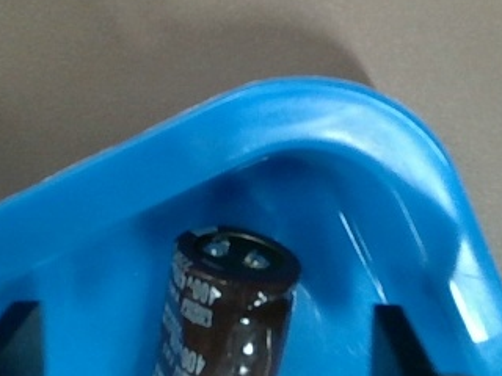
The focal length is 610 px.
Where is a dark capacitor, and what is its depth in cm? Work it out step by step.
Position in the image: (217, 356)
Edges: (157, 348), (279, 370)
Apparent span = √((279 − 157)² + (370 − 348)²) = 124 px
Physical span ≈ 2.8 cm
Depth = focal length × physical span ÷ apparent span = 610 × 2.8 ÷ 124 = 13.8 cm
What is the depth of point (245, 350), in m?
0.13
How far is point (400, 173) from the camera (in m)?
0.12
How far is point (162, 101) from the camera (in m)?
0.15
